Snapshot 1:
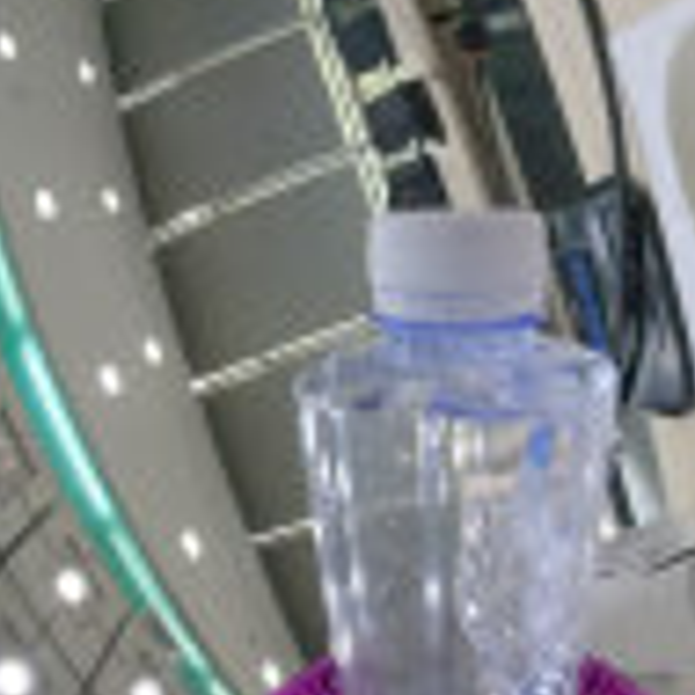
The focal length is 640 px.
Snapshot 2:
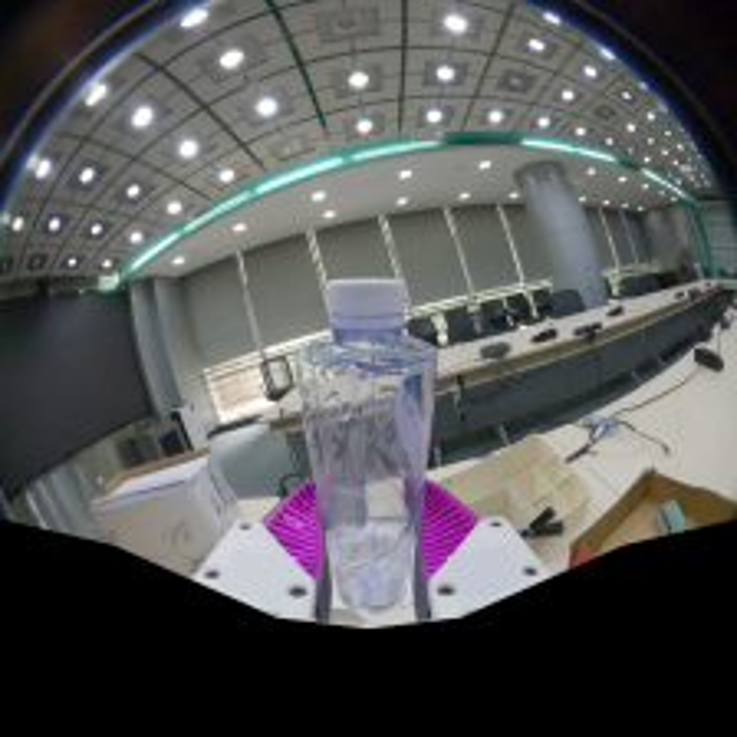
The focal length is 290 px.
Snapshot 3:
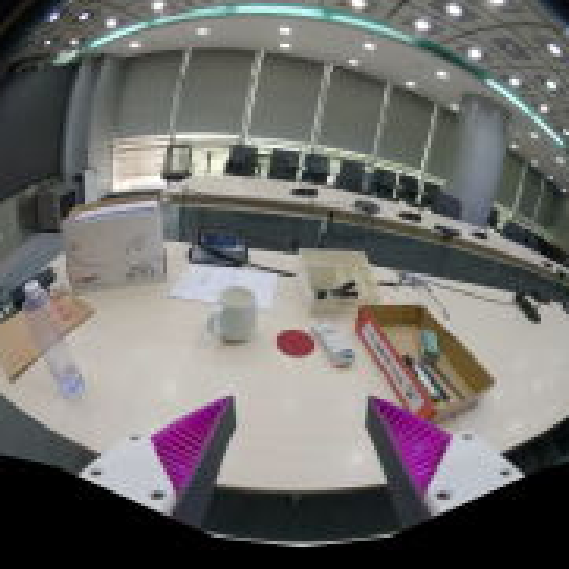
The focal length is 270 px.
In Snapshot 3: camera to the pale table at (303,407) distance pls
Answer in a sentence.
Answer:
From the look of it, the pale table at (303,407) is 0.47m from the camera.
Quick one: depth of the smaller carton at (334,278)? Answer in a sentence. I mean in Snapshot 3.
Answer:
The camera sees the smaller carton at (334,278) at a depth of 0.81m.
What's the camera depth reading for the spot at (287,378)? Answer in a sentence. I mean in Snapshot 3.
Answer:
Measured from the camera, the spot at (287,378) is 0.53m away.
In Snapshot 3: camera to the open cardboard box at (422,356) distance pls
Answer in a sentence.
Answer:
The range from the camera to the open cardboard box at (422,356) is 0.61m.
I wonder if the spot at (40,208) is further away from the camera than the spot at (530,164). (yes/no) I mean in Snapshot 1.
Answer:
Yes.
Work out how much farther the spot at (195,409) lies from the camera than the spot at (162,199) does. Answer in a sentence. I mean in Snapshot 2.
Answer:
The depth gap between the spot at (162,199) and the farther spot at (195,409) is 2.29m.
